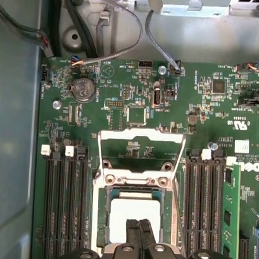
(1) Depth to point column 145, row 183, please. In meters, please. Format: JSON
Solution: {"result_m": 0.220}
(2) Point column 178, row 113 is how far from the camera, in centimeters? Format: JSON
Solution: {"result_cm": 22.8}
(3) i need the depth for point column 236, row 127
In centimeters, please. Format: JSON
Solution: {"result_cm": 22.8}
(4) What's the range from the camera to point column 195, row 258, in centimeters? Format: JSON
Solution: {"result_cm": 9.8}
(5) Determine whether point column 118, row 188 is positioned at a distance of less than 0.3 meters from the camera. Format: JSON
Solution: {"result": true}
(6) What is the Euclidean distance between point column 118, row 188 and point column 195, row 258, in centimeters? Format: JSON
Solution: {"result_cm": 12.7}
